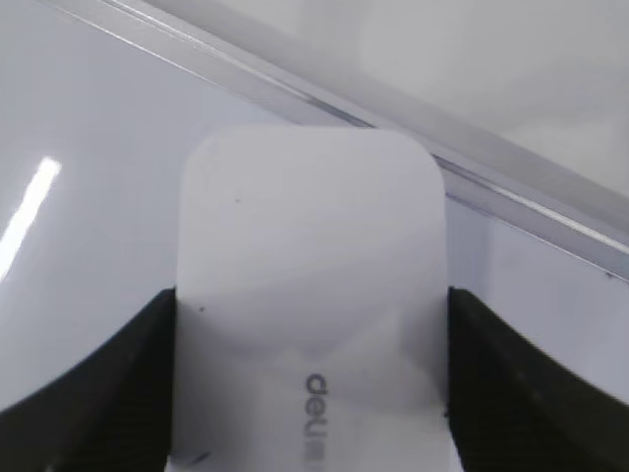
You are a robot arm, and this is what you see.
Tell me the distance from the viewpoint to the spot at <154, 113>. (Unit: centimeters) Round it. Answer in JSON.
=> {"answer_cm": 21}
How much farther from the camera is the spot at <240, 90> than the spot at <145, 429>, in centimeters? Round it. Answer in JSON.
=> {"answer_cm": 12}
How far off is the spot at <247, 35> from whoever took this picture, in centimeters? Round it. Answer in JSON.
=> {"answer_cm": 20}
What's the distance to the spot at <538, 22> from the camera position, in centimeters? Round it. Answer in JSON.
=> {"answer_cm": 20}
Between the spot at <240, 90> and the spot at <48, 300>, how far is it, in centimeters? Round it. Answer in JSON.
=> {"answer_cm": 12}
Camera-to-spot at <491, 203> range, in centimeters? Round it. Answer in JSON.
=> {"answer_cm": 20}
